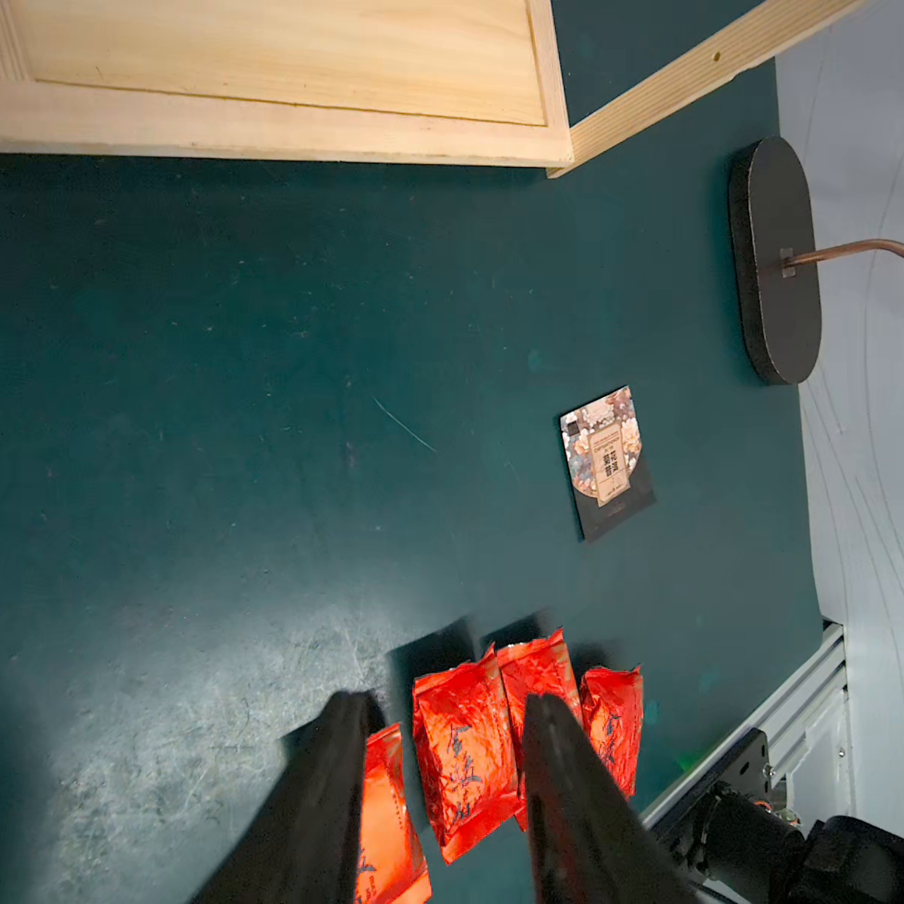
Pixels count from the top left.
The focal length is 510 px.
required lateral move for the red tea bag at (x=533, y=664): right
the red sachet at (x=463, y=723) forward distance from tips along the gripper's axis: 11.3 centimeters
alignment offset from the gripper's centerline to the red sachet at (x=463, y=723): right by 0.8 centimeters, down by 15.9 centimeters
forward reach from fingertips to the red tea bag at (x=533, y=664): 15.7 centimeters
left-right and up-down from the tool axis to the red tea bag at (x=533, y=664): right by 5.3 centimeters, down by 16.8 centimeters
